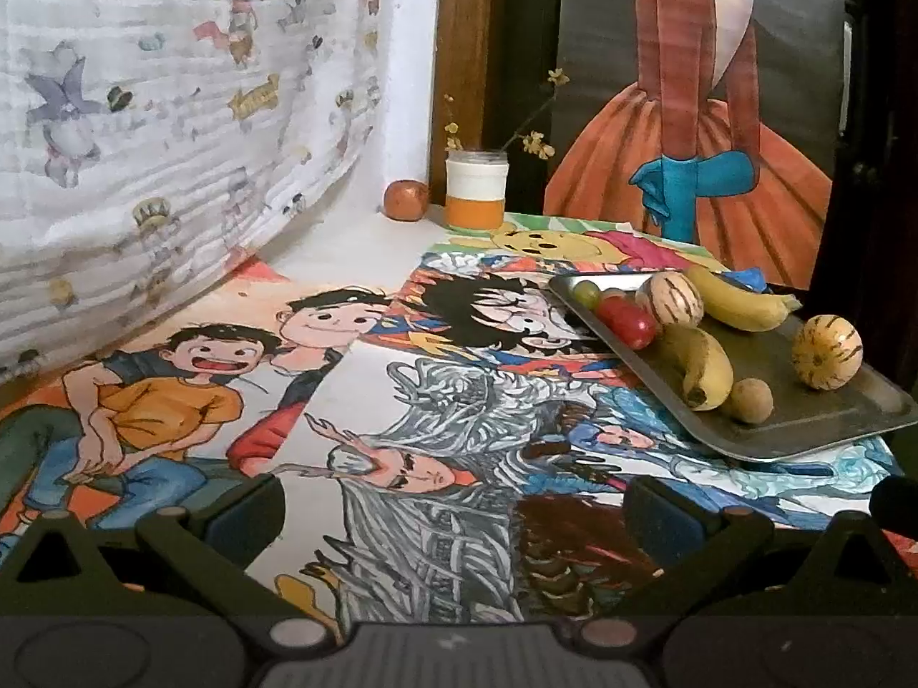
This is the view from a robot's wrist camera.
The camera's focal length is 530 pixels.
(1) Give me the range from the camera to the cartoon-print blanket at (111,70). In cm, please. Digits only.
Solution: 20.9
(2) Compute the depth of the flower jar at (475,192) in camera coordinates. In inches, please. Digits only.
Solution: 26.2
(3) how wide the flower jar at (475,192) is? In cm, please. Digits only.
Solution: 7.7
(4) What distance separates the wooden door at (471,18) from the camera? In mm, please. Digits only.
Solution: 665
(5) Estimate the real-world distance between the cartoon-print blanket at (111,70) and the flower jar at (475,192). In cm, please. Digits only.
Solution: 50.4
